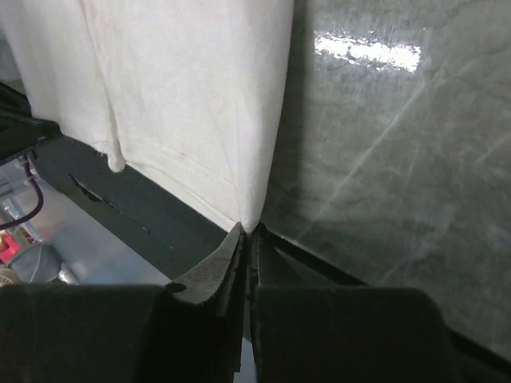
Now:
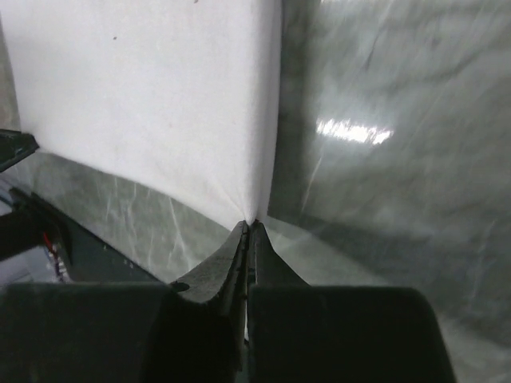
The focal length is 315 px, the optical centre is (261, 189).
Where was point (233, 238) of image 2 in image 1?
on the gripper
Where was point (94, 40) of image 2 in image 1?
out of view
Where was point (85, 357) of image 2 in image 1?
on the gripper
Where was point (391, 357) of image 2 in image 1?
on the gripper
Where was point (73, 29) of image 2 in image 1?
out of view
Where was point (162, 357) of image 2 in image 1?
on the gripper
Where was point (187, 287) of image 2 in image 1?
on the gripper
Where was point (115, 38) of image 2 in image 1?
out of view
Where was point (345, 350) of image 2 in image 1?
on the gripper
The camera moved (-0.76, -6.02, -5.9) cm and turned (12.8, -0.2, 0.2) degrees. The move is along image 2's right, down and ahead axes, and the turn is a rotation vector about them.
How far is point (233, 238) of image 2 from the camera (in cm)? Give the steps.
In image 1: it moves with the camera, so can't triangulate
Depth ~ 12.0 cm
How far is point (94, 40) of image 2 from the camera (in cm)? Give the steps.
In image 1: out of view, so can't triangulate
Depth ~ 19.3 cm
